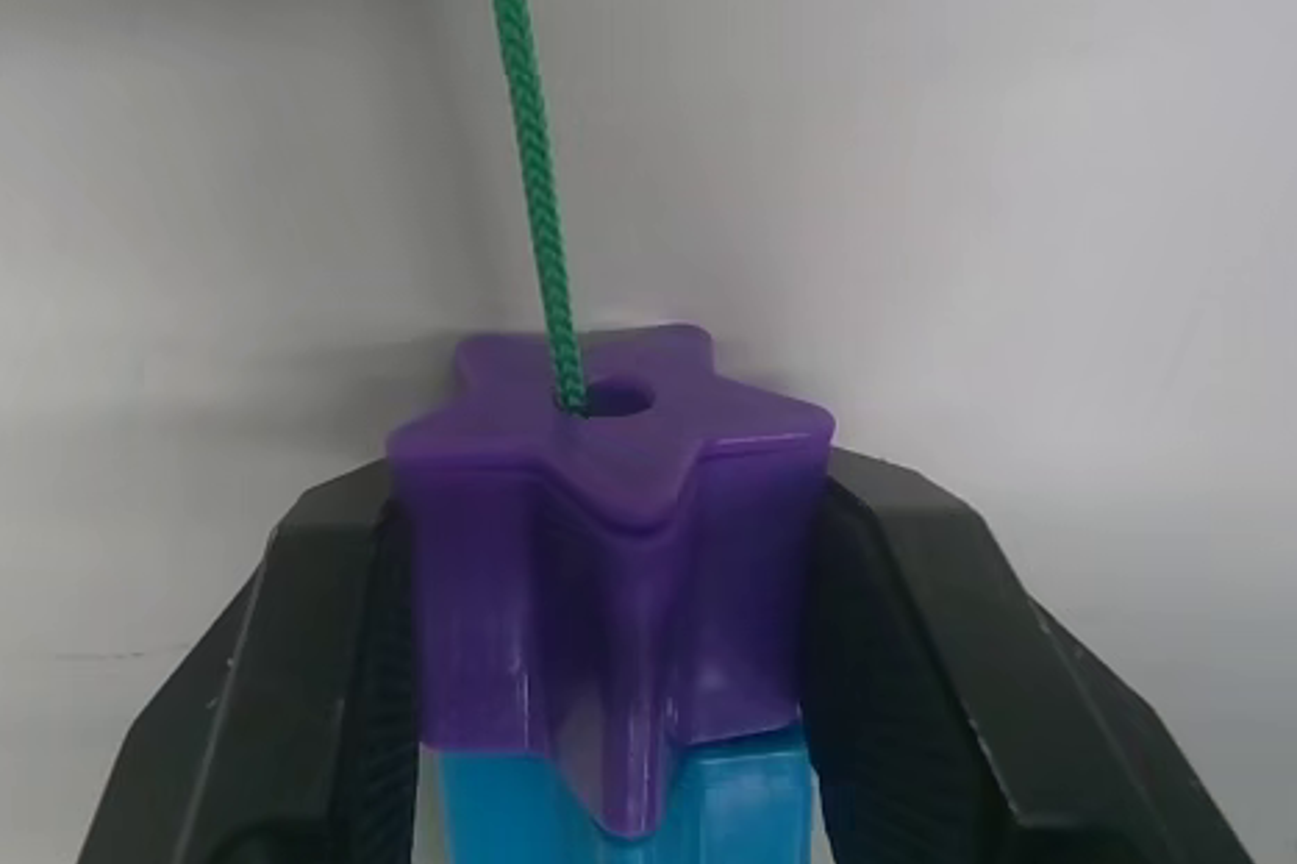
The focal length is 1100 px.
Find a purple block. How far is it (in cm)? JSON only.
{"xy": [606, 559], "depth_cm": 7.5}
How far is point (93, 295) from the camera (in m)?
0.10
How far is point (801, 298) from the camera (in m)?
0.10
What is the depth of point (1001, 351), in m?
0.10
